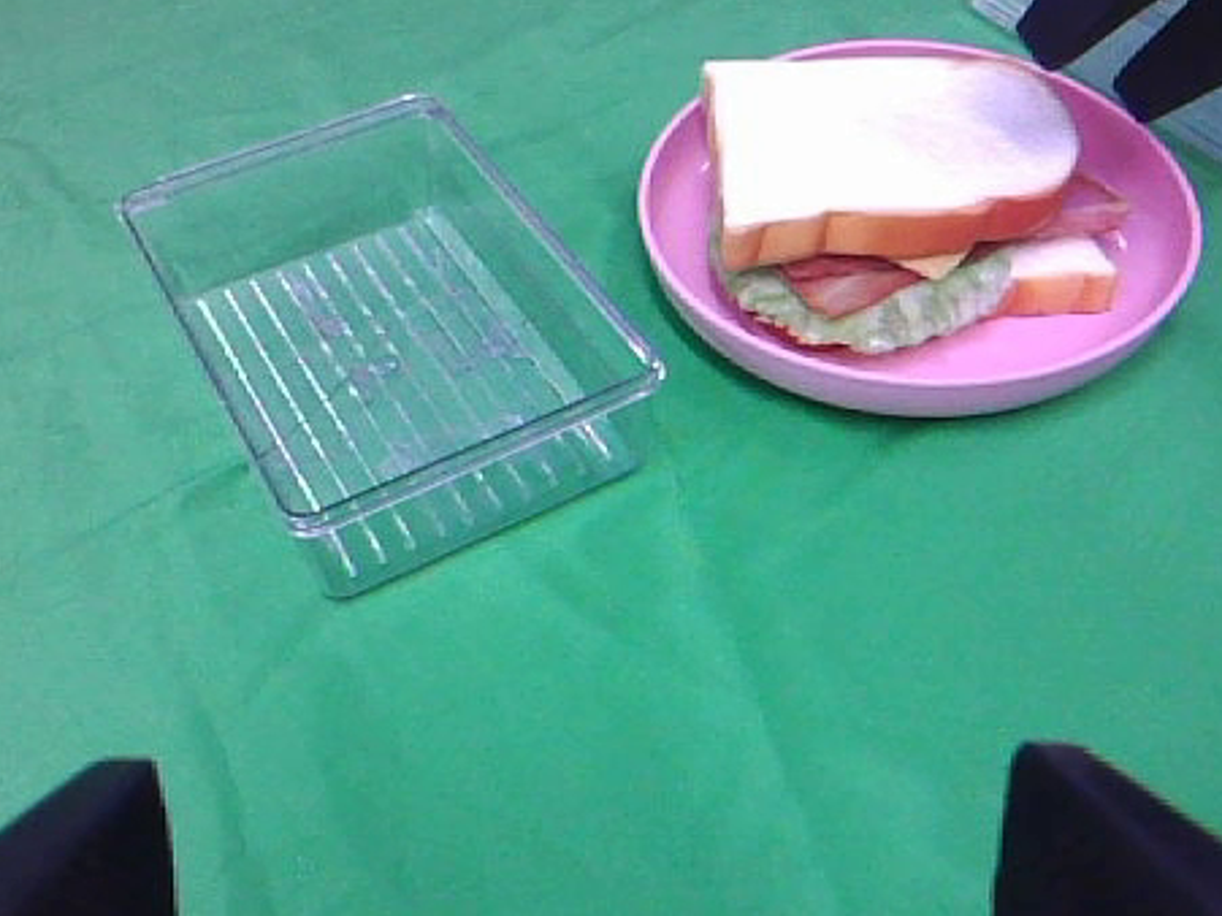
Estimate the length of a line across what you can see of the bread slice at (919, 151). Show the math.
Real span ≈ 13.5 cm
Edge pixels: (716, 166), (1076, 140)
Apparent span = √((1076 − 716)² + (166 − 140)²) = 361 px
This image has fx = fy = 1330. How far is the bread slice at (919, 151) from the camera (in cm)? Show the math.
Distance from the camera = focal length × real span ÷ apparent span = 1330 × 13.5 ÷ 361 = 49.7 cm
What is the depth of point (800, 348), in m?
0.495
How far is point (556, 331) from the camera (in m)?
0.497
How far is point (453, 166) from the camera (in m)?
0.532
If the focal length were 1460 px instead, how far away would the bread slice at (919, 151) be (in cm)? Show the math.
Distance from the camera = focal length × real span ÷ apparent span = 1460 × 13.5 ÷ 361 = 54.6 cm
